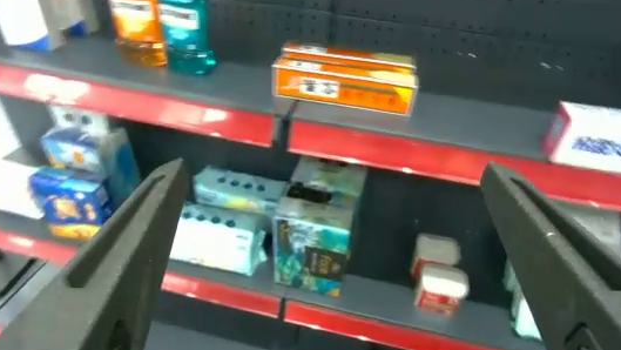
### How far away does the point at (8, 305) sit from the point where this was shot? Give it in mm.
Around 1018 mm.

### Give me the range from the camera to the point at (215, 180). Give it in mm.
Around 840 mm.

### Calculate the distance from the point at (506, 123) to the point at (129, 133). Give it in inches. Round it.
Around 32 in.

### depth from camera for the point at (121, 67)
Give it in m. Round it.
Around 0.57 m.

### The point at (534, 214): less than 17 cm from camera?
Yes.

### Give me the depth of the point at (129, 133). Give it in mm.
Around 923 mm.

